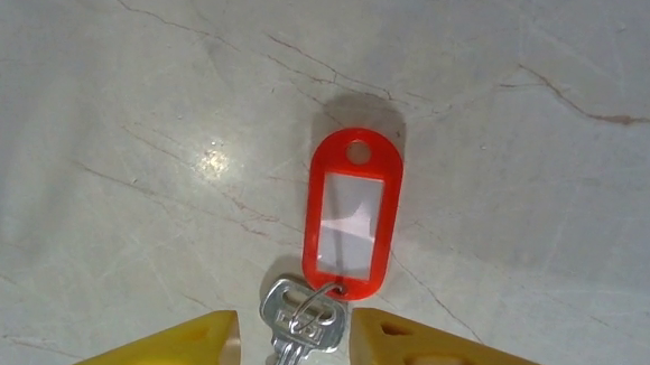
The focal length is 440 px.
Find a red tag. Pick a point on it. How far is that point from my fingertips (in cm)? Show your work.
Where the fingertips would meet: at (293, 334), depth ≈ 9.3 cm
Red tag: at (354, 192), depth ≈ 11.0 cm
Forward = object depth − fingertip depth = 11.0 − 9.3 = 1.7 cm
Right of the fingertips ≈ 1.6 cm
Down from the fingertips ≈ -2.9 cm
Distance = √(forward² + right² + down²) = √(1.7² + 1.6² + (-2.9)²) = 3.7 cm
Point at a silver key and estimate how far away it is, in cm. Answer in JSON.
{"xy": [315, 328], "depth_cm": 13.0}
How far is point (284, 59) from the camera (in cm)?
10.2
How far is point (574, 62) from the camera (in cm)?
8.7
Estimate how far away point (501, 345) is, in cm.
11.7
